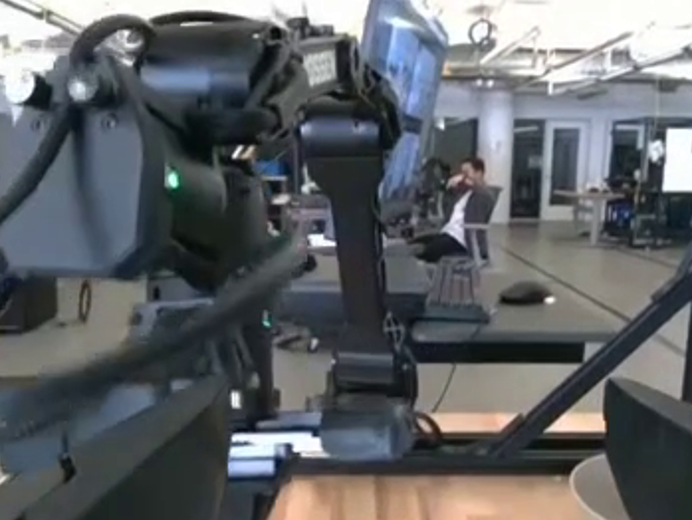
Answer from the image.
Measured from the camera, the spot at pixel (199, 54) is 27.1cm away.
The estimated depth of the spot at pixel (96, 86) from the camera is 21.3cm.
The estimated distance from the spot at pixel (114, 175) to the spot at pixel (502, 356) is 90.6cm.
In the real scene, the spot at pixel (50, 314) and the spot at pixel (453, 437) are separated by 408.0cm, point to point.
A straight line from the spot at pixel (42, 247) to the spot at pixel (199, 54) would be 10.5cm long.
